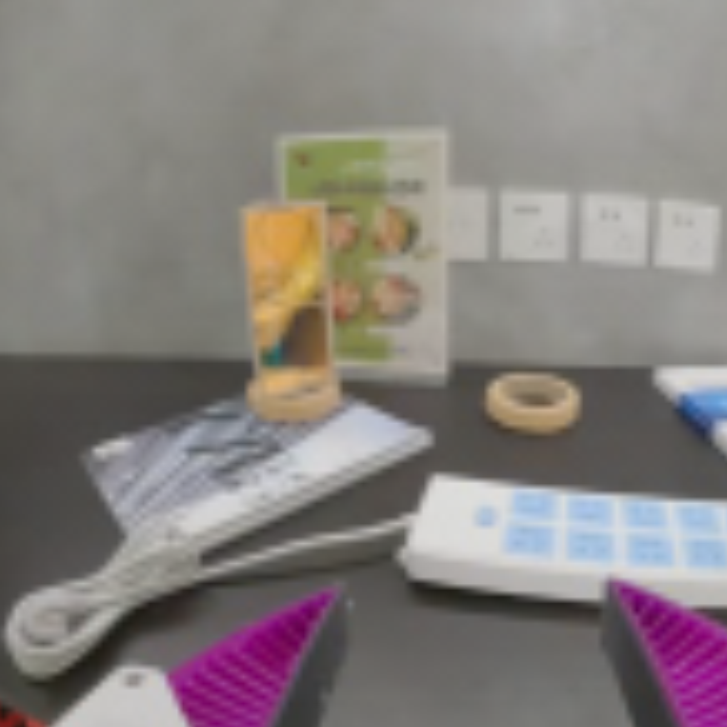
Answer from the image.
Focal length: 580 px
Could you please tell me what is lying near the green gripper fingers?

The gripper fingers are purple and dark grey rather than green, and a white power strip with its cord lies near them.

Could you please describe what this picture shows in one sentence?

A dark tabletop against a grey wall holds a power strip with a coiled cord, a roll of tape, a booklet and some display stands, with purple-lined gripper fingers in the foreground.

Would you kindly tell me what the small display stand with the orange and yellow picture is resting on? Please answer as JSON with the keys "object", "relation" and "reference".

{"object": "small display stand with orange and yellow picture", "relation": "on", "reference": "booklet"}

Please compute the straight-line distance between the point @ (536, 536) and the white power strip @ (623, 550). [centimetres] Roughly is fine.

About 6 cm, straight-line.

